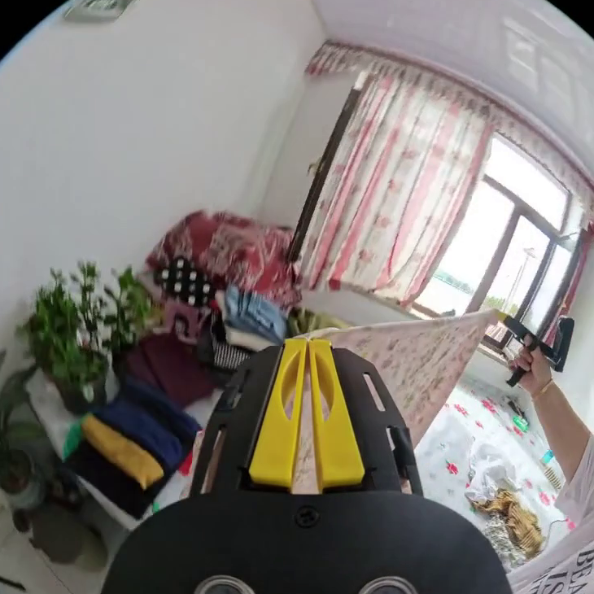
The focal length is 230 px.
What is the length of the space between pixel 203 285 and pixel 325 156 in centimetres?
117.5

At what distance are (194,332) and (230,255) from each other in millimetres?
447

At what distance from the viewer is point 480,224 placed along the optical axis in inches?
65.53

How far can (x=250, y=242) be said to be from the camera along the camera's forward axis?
1271mm

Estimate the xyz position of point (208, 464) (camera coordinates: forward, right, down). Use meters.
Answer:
(0.055, -0.029, 0.050)

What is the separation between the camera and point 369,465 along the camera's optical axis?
0.176 ft

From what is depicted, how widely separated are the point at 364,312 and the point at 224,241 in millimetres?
1296

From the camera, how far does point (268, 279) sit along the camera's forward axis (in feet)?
4.92

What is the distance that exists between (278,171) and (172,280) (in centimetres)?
136.1

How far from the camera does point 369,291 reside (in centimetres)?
195.9

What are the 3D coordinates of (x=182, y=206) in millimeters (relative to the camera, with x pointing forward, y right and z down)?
(1245, -677, -560)

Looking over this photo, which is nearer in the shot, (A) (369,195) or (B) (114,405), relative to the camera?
(B) (114,405)

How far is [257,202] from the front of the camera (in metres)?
1.94

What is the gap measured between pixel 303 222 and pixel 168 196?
2.955ft

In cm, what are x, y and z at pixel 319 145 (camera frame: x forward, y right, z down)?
(174.2, 16.8, -129.7)

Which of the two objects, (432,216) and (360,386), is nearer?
(360,386)

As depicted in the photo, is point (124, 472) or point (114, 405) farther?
point (114, 405)

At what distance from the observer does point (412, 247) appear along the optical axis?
1.79 metres

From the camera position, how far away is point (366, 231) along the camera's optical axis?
1834mm

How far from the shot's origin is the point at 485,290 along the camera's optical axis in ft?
5.94

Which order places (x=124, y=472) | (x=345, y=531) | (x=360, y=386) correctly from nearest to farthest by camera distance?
(x=345, y=531)
(x=360, y=386)
(x=124, y=472)

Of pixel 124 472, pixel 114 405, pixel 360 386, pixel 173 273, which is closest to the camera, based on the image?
pixel 360 386

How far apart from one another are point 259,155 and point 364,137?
0.85 meters
